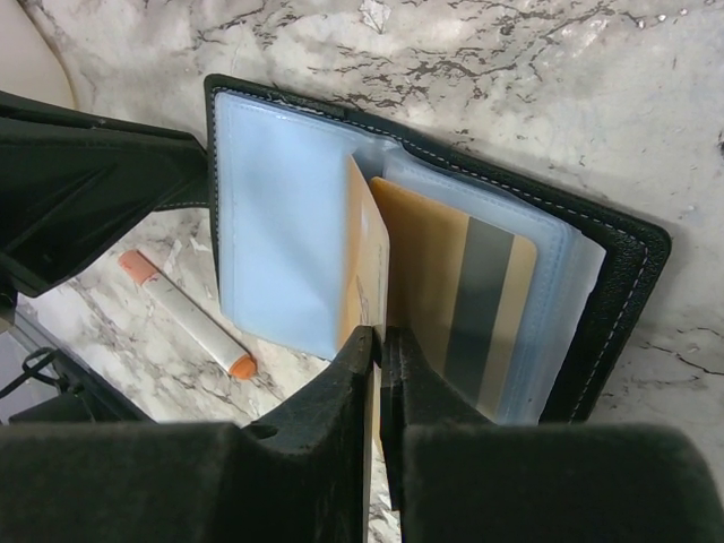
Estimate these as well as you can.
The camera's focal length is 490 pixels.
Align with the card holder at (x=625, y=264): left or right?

Right, as far as I can tell.

